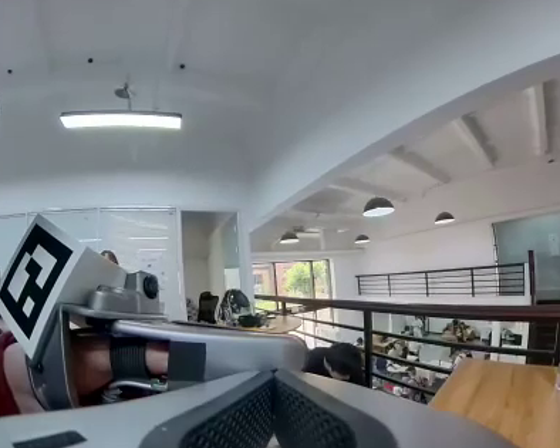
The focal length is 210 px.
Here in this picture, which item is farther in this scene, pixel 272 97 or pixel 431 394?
pixel 272 97

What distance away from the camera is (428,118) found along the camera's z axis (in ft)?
3.509

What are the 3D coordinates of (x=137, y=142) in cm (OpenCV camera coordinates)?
(-187.2, -114.4, 255.3)

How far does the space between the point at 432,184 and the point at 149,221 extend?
5.830m

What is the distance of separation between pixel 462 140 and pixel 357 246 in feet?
13.577

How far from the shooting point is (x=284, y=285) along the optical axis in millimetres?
6183

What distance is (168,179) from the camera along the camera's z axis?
2.700 metres

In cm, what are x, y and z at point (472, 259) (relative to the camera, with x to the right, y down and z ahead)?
(464.1, 64.9, 410.9)

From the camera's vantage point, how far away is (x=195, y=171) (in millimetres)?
2887

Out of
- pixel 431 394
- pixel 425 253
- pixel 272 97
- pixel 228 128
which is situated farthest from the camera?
pixel 425 253

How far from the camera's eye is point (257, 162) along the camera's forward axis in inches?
119.30

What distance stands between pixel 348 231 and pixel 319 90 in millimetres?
4885

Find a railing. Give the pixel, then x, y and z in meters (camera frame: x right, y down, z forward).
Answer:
[461, 313], at (0.950, 0.421, 0.850)

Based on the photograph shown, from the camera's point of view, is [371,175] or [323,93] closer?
[323,93]

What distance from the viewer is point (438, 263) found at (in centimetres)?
479.2

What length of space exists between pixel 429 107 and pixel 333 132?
0.816 meters

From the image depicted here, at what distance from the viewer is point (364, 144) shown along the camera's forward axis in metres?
1.437

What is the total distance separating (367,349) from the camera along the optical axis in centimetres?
131.9
